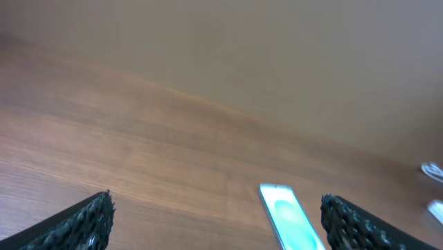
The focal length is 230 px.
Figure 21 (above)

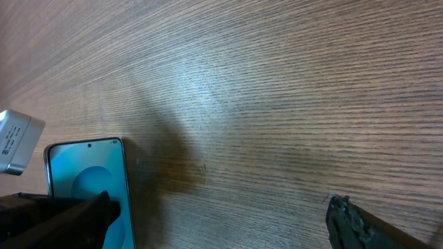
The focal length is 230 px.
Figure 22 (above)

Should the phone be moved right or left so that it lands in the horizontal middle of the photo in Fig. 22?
right

